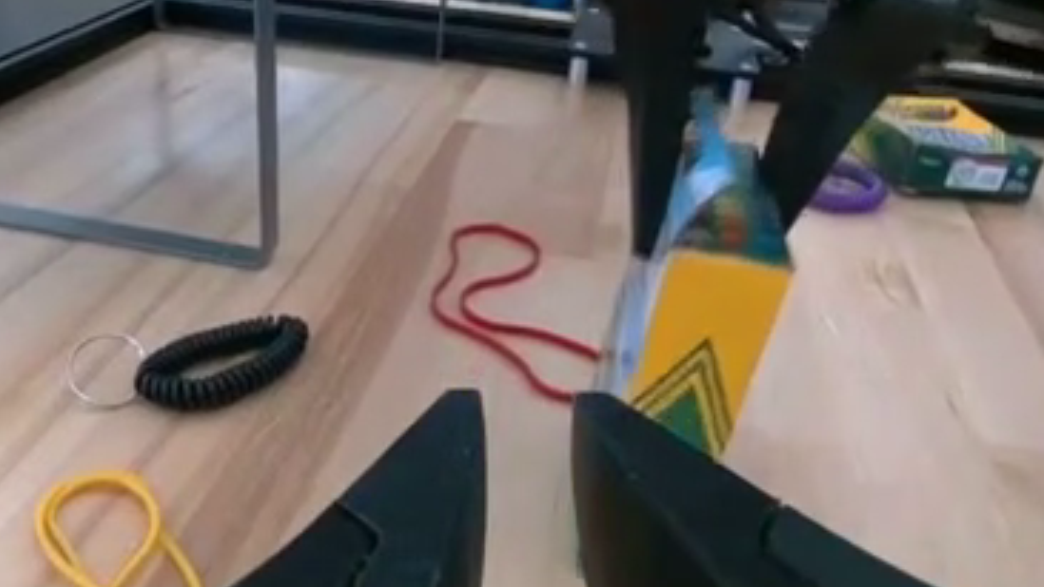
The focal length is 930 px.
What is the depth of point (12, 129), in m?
0.49
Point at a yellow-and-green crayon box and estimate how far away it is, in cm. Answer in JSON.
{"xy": [703, 297], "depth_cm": 18.5}
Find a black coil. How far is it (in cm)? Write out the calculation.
Pixel: (272, 337)
Edges: (135, 389), (306, 344)
Apparent span = sqrt((306 - 135)^2 + (389 - 344)^2) = 177 px
Physical span: about 5.8 cm
Distance = focal length * physical span / apparent span = 930 * 5.8 / 177 = 30.5 cm
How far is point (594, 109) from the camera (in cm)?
57.8
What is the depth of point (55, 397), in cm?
29.5
